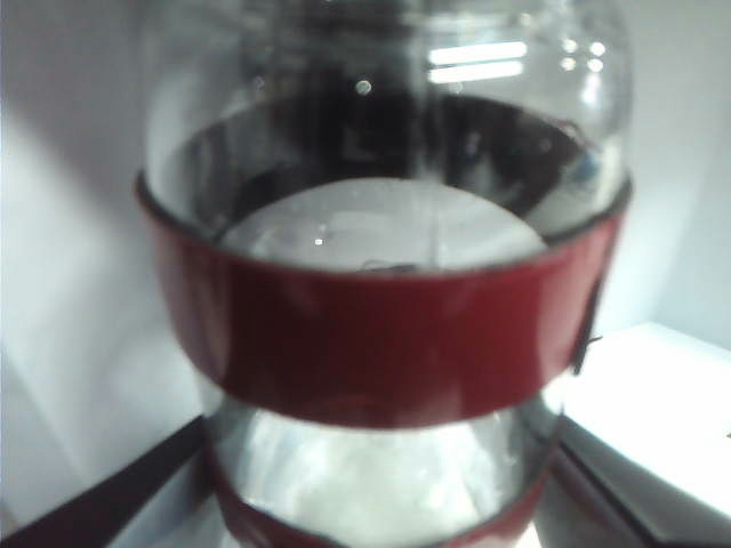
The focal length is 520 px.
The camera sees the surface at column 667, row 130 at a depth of 20.6 cm.
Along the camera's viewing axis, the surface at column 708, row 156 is 20.8 cm out.
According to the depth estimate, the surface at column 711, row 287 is 22.7 cm from the camera.
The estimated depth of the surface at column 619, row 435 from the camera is 19.7 cm.
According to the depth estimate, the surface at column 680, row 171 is 21.6 cm from the camera.
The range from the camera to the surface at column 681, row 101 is 20.1 cm.
